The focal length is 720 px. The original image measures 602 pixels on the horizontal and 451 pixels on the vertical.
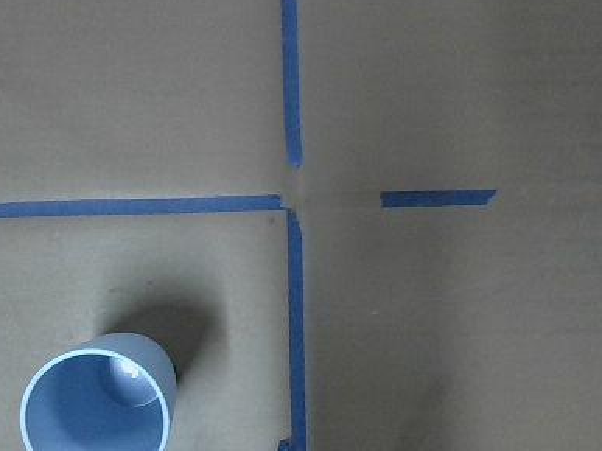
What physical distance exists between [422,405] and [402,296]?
75 millimetres

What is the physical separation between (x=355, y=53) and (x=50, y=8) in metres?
0.19

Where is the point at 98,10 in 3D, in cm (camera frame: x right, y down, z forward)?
(-12.6, -13.4, 45.4)

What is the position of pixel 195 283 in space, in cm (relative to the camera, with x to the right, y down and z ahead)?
(-6.9, 3.8, 46.8)

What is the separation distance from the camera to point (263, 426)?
0.48m

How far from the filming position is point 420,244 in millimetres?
471

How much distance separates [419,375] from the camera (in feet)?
1.57

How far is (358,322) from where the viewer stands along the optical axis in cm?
47.4

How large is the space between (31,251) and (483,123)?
0.30 m

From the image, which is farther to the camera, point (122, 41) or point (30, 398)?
point (122, 41)

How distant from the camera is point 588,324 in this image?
0.48 metres

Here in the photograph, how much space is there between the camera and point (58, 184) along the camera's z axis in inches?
18.12

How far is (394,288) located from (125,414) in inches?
7.70

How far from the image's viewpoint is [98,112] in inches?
18.03

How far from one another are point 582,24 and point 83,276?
354 millimetres

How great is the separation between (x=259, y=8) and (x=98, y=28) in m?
0.10

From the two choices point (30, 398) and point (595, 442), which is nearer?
point (30, 398)

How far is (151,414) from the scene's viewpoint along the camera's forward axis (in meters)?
0.46

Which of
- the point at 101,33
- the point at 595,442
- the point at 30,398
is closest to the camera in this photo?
the point at 30,398

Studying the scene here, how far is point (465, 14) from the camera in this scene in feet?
1.52

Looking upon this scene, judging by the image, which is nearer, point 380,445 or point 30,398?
point 30,398

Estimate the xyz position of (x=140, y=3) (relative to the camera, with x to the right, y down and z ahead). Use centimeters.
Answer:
(-10.0, -13.8, 45.4)

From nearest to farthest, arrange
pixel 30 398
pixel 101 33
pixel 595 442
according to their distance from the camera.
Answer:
1. pixel 30 398
2. pixel 101 33
3. pixel 595 442
